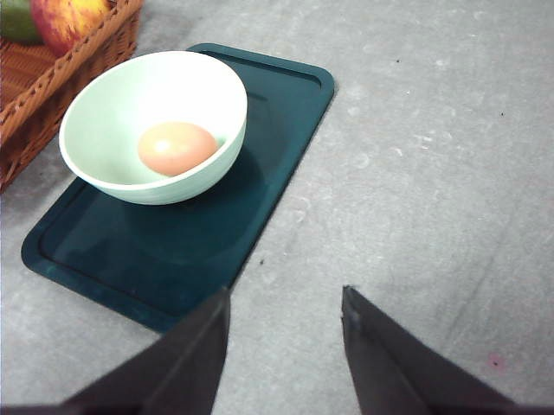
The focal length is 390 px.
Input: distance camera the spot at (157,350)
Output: It's about 3.4 in away.
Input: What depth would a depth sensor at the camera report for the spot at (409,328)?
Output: That's 9.8 in.
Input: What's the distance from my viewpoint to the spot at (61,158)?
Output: Its depth is about 13.6 in.
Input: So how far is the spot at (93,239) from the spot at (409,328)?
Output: They're about 9.2 in apart.
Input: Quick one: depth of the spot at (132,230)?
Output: Somewhere near 11.8 in.
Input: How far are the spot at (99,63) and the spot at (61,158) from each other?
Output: I get 3.8 in.
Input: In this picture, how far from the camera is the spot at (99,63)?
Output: That's 14.5 in.
